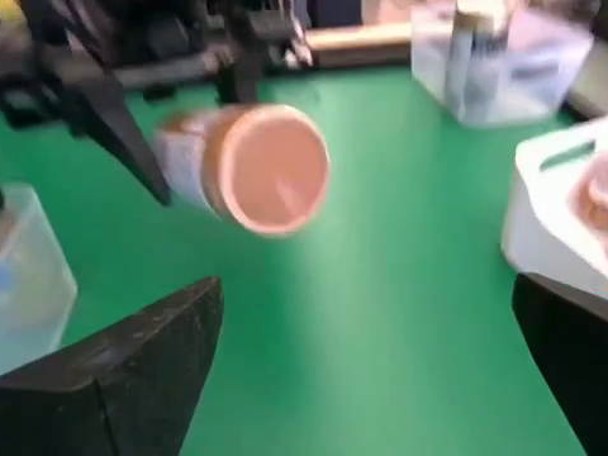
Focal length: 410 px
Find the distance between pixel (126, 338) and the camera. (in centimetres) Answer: 7.3
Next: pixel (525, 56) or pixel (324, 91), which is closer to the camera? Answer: pixel (525, 56)
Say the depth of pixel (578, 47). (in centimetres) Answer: 41.4
